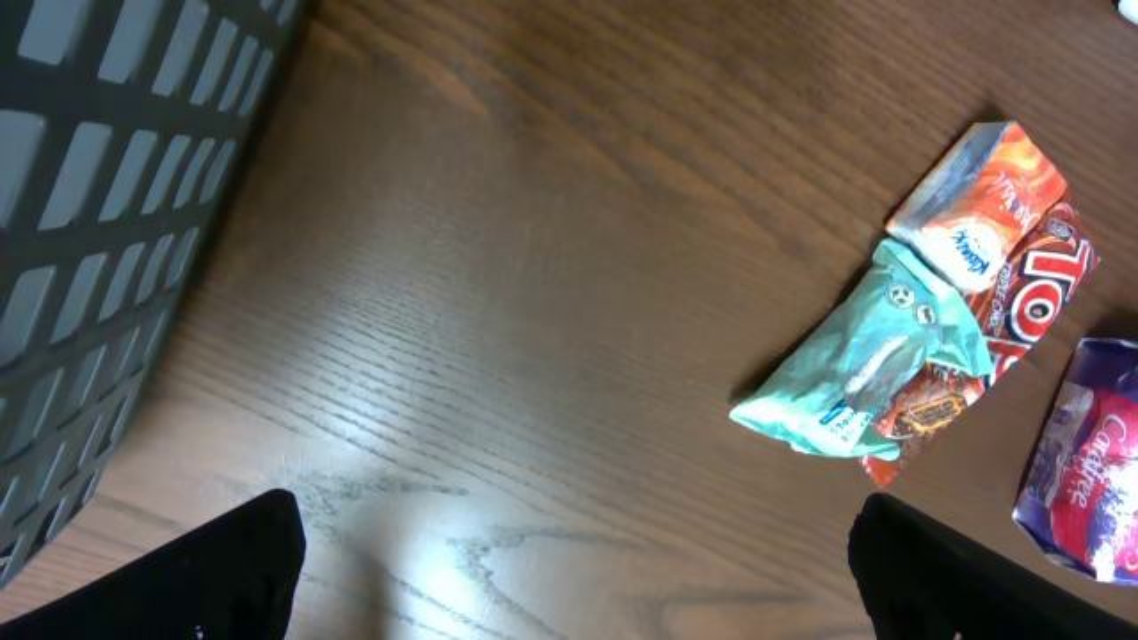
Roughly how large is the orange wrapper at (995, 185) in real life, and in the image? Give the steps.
True size ~ 7.3 cm
Endpoints: (931, 264), (1031, 141)
Size in pixels = sqrt((1031 - 931)**2 + (264 - 141)**2) = 159 px
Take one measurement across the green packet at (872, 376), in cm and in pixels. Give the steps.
True size ~ 11.1 cm
Endpoints: (806, 452), (952, 287)
Size in pixels = sqrt((952 - 806)**2 + (452 - 287)**2) = 220 px
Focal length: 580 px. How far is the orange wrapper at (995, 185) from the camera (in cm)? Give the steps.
Depth = focal length * true size / size in pixels = 580 * 7.3 / 159 = 26.6 cm
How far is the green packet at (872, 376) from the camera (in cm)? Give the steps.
Depth = focal length * true size / size in pixels = 580 * 11.1 / 220 = 29.3 cm
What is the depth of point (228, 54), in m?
0.197
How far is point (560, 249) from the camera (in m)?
0.290
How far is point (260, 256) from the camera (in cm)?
27.2
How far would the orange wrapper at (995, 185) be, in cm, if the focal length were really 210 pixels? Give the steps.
Depth = focal length * true size / size in pixels = 210 * 7.3 / 159 = 9.6 cm
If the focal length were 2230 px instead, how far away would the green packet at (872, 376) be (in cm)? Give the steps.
Depth = focal length * true size / size in pixels = 2230 * 11.1 / 220 = 112.5 cm
